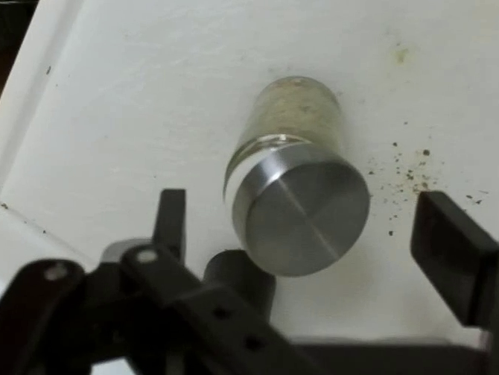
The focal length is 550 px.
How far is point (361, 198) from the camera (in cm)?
17.4
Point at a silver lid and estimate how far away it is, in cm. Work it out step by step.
Position in the image: (301, 199)
Edges: (251, 257), (347, 161)
Size in pixels = sqrt((347 - 251)^2 + (257 - 161)^2) = 136 px
Real size: about 4.3 cm
Depth = focal length * real size / size in pixels = 550 * 4.3 / 136 = 17.4 cm
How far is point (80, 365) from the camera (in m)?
0.114
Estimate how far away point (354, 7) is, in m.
0.237
